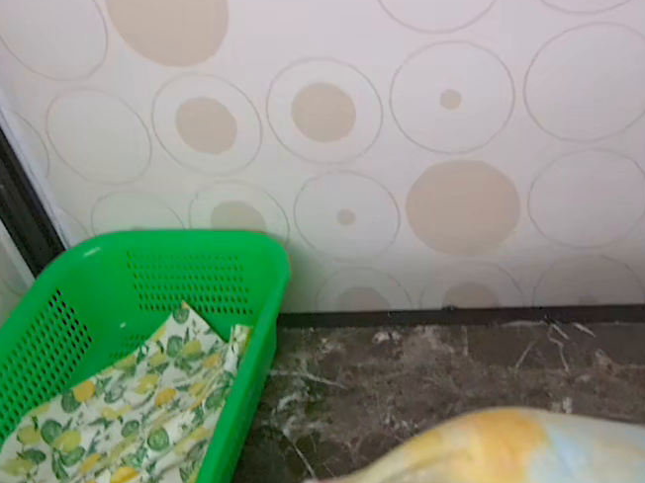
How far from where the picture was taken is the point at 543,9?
0.49 m

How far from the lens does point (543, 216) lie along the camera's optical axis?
61.3 centimetres

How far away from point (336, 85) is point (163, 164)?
193mm

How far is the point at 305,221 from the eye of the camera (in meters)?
0.66

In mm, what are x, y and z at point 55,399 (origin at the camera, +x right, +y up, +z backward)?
(-249, -134, -651)

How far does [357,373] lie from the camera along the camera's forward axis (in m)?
0.64

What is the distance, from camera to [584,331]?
2.007ft

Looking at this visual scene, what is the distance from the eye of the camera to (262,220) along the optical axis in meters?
0.67

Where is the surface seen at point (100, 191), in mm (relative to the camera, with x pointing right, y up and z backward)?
(-224, 51, -676)

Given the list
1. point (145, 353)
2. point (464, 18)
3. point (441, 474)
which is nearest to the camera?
point (441, 474)

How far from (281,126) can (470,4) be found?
196 millimetres

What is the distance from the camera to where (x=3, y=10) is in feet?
1.83

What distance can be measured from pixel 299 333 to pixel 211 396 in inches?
5.92

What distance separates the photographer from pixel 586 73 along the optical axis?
1.691 feet

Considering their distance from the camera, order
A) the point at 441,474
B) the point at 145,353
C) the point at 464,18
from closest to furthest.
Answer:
the point at 441,474, the point at 464,18, the point at 145,353

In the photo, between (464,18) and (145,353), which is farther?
(145,353)

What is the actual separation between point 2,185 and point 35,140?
0.165ft

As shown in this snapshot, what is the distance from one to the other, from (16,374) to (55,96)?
0.24 m

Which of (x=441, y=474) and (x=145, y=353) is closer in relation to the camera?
(x=441, y=474)

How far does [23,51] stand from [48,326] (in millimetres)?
248

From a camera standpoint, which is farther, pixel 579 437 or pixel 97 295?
pixel 97 295

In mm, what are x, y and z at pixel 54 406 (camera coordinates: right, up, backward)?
(-248, -139, -646)

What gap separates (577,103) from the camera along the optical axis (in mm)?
534
